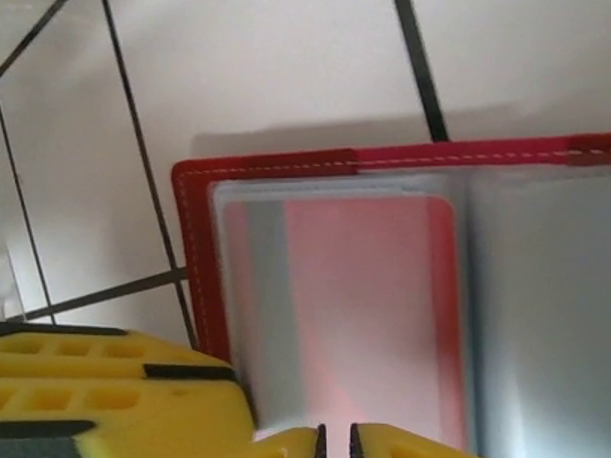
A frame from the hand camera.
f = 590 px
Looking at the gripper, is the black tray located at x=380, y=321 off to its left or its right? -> There isn't a black tray in this view.
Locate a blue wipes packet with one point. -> I'd need a view that shows the blue wipes packet, and this one doesn't.
